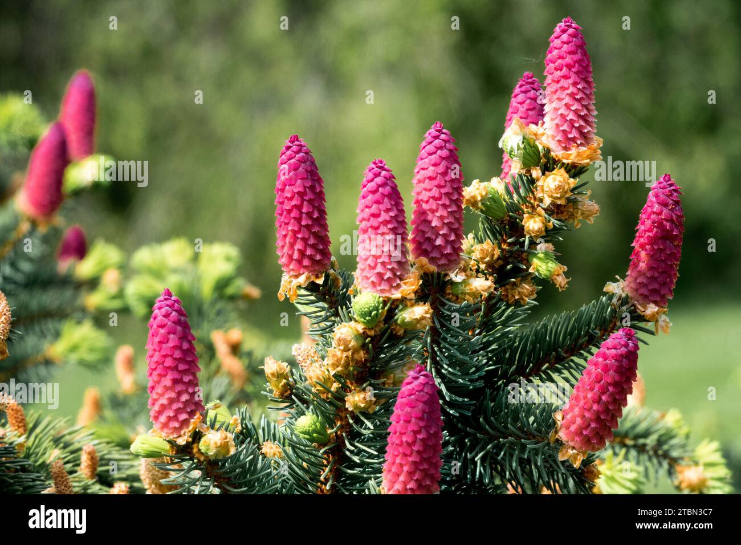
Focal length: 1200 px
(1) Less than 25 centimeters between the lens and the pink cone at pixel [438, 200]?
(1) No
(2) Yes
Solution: 1
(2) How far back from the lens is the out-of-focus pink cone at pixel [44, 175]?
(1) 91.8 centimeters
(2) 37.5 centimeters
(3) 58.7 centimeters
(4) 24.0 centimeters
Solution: 3
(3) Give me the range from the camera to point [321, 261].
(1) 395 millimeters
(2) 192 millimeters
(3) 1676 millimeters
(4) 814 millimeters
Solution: 1
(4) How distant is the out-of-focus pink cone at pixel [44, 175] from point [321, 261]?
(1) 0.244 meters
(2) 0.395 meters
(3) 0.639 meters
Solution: 1
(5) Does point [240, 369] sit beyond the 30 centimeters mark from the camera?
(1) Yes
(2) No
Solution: 1
